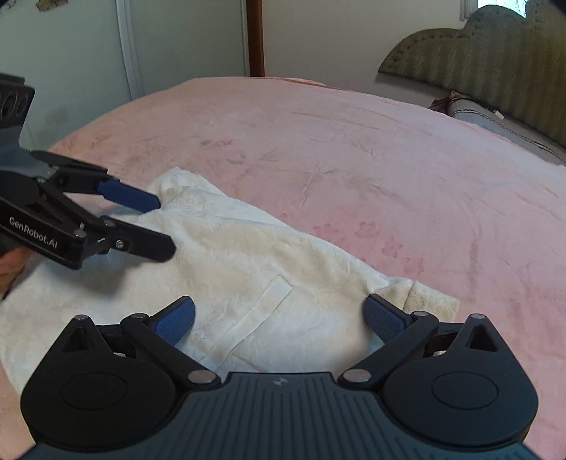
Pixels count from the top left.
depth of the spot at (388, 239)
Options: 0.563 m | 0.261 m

0.261 m

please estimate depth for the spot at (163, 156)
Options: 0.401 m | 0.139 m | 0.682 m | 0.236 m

0.401 m

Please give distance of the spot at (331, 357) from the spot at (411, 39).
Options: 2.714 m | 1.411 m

1.411 m

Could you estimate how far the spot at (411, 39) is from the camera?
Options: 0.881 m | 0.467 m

0.881 m

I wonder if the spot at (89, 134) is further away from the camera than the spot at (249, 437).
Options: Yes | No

Yes

